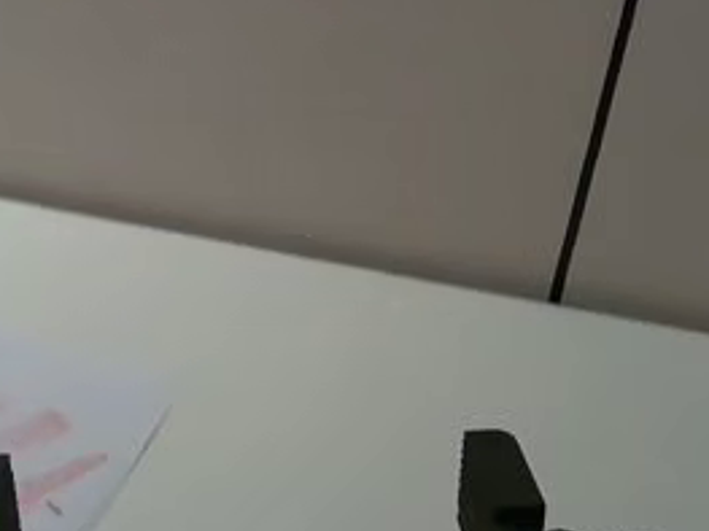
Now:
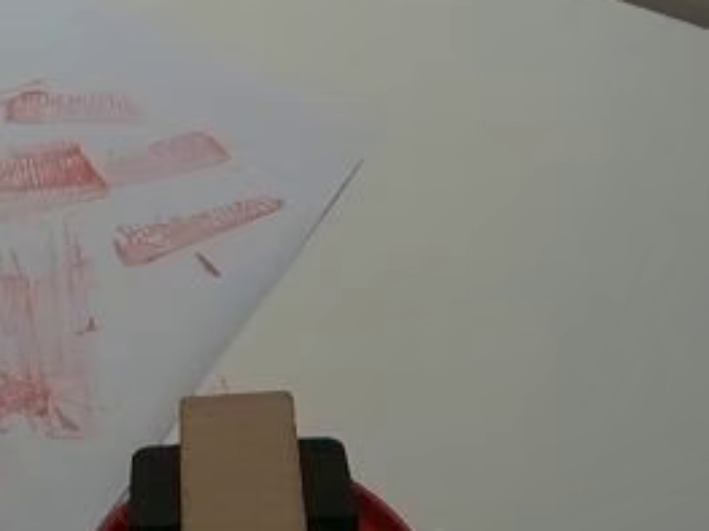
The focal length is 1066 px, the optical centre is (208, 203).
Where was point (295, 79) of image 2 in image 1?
[117, 363]
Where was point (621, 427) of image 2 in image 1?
out of view
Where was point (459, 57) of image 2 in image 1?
[236, 329]
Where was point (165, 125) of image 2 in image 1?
[23, 410]
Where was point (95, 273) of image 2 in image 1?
out of view
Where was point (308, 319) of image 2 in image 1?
out of view
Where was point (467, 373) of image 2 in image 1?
out of view
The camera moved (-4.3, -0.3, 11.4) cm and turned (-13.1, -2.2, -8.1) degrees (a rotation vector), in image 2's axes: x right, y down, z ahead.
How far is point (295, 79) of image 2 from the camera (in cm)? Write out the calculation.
In image 1: (117, 363)
Lens distortion: small
Corrected for the turn = (117, 363) rotated by (13.1, 2.2, 8.1) degrees = (154, 107)
Parallax in x = 154 - 295 = -141 px
Pixels from centre = 154 - 208 = -54 px
Depth = (focal length * move right - pixels from centre * move ahead) / parallax = (1066 * (-4.3) - (-54) * 11.4) / (-141) = (-4583.8 - (-615.6)) / (-141) = -3968.2 / (-141) = 28.1 cm
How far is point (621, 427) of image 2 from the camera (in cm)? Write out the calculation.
In image 1: out of view, so can't triangulate
Depth ≈ 22.4 cm
